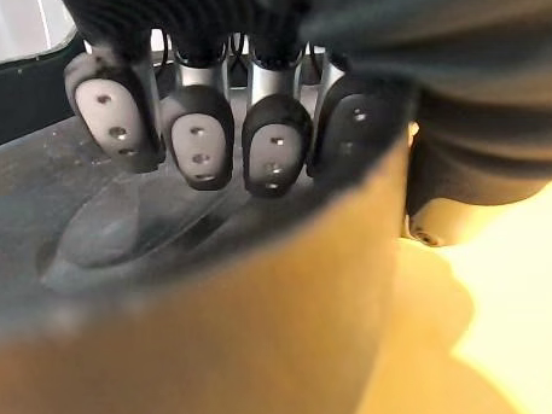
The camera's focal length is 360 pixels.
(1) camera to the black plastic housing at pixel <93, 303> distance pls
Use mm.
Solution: 51
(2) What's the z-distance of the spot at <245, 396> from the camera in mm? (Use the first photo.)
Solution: 70
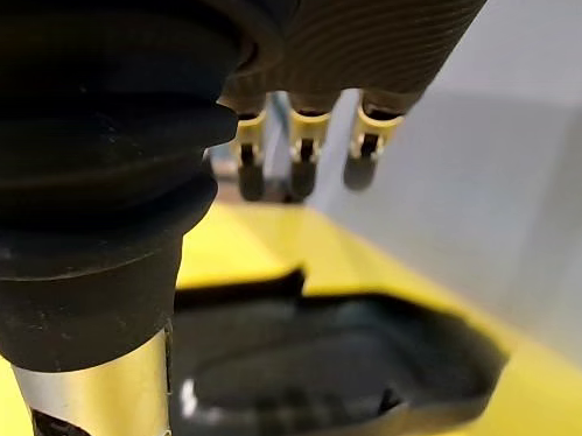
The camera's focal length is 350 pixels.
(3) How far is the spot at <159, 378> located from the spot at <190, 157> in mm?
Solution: 49
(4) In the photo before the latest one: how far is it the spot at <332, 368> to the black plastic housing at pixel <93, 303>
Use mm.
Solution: 56
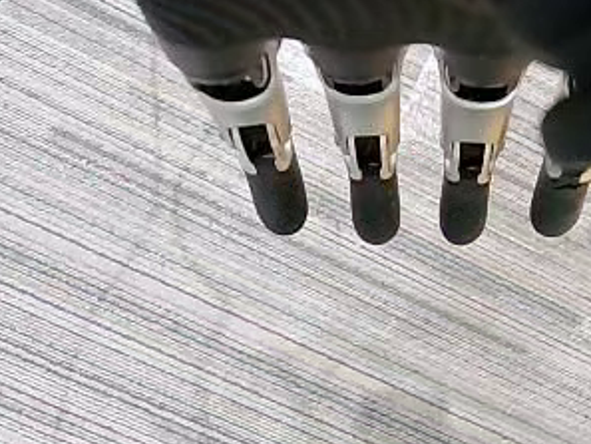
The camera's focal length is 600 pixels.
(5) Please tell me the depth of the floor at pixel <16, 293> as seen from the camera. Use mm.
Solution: 595
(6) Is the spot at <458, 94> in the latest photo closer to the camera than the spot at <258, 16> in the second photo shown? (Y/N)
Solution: N
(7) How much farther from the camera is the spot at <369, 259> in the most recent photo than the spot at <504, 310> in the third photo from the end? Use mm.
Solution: 513
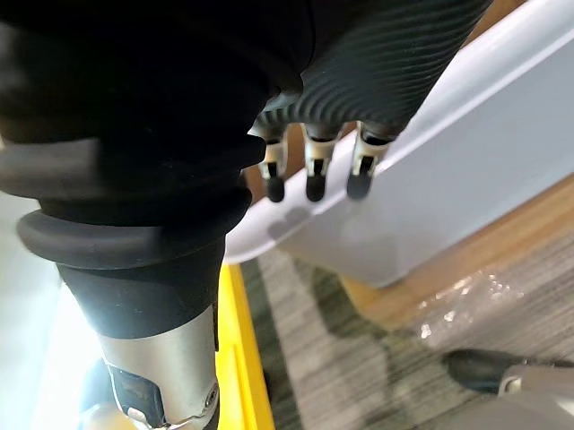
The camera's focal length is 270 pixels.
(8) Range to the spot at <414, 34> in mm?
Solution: 68
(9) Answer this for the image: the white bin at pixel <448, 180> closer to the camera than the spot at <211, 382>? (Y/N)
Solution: N
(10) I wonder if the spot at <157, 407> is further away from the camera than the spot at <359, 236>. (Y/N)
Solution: N
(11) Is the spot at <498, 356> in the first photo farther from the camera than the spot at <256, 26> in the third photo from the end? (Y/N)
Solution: Y
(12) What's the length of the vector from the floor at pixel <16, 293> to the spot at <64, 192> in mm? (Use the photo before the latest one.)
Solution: 103
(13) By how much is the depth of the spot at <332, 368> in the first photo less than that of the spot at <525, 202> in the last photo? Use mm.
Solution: 335
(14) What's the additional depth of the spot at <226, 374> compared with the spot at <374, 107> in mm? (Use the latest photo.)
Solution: 418
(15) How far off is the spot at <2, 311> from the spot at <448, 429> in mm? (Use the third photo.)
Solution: 414
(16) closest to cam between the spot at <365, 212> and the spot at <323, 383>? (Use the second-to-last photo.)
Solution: spot at <365, 212>
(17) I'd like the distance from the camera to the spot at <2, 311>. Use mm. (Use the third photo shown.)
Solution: 589
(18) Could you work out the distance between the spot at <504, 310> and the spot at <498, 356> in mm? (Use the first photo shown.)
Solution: 14
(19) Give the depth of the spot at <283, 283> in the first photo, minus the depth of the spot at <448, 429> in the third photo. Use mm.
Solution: -481
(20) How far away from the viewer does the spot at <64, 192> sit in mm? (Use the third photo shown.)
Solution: 632
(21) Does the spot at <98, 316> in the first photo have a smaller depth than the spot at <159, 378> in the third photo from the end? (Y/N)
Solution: Y
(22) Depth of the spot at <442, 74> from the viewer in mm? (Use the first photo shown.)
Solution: 64
